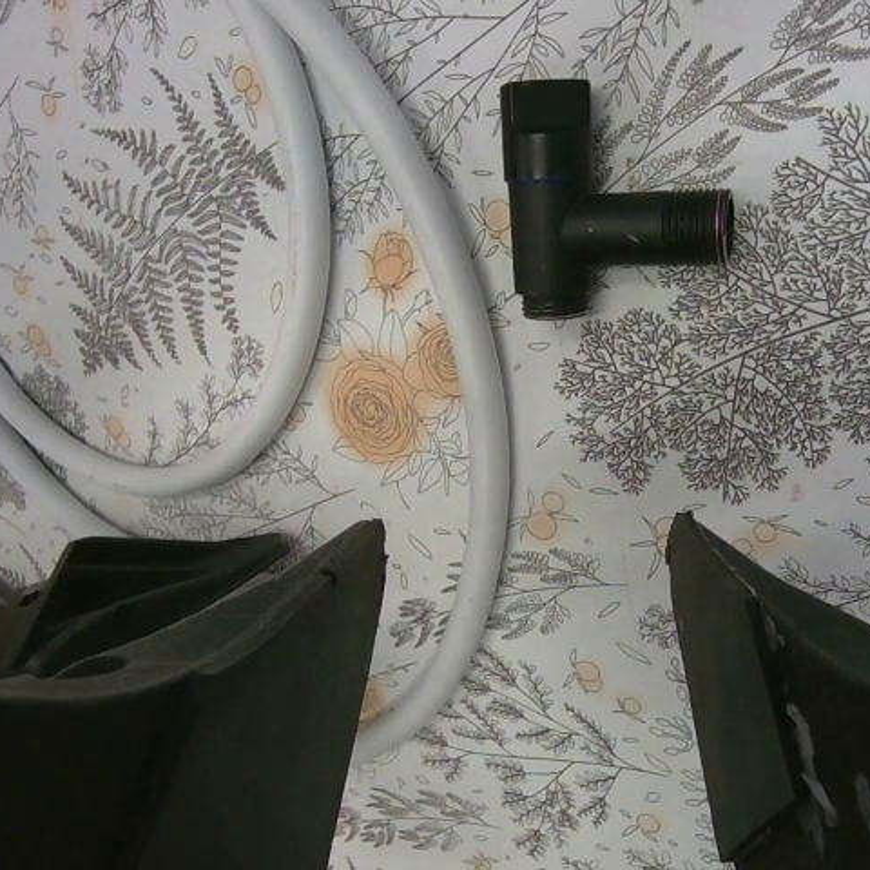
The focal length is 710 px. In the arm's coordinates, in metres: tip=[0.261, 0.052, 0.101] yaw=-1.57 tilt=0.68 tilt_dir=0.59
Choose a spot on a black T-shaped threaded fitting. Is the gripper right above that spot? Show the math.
Black T-shaped threaded fitting: at (571, 227)
Spot straight below the gripper: (647, 421)
Offset right in the image ≈ -0.018 m
Offset up in the image ≈ 0.060 m
Image right, in the arm's axes = (cos(yaw), sin(yaw)) = (cos(-1.57), sin(-1.57)) = (0.001, -1.000)
Image up, in the arm's axes = (-sin(yaw), cos(yaw)) = (1.000, 0.001)
Move = offset right × image right + offset up × image up = -0.018 × (0.001, -1.000) + 0.060 × (1.000, 0.001) = (0.060, 0.018) m
New position = tip + move = (0.261, 0.052) + (0.060, 0.018) = (0.321, 0.070) m
Distance to move = √(0.060² + 0.018²) = 0.063 m
Lined up (within 0.02 m)? 0.063 ≥ 0.02, so no
